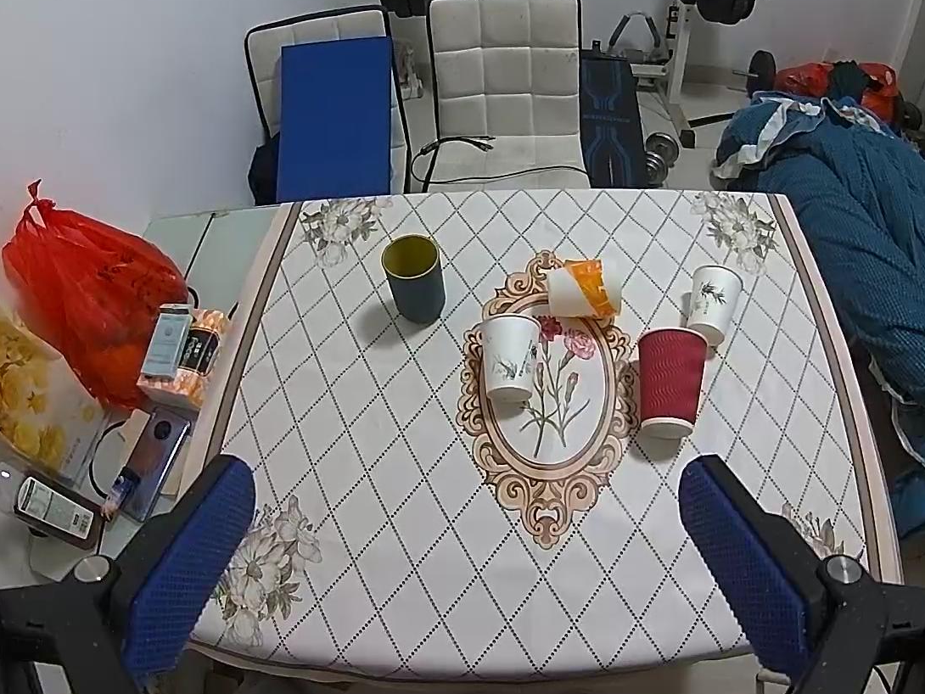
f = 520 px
(1) Sweeping your eyes across this photo in one direction, from which side, right or left, should you start so that the red ribbed cup near (674, 351) is seen before the dark green cup near (410, 260)?
Solution: right
(2) Suppose the frame gets spun around a half turn. Would the dark green cup near (410, 260) then be to the right or left of the red ribbed cup near (674, 351)?
Solution: right
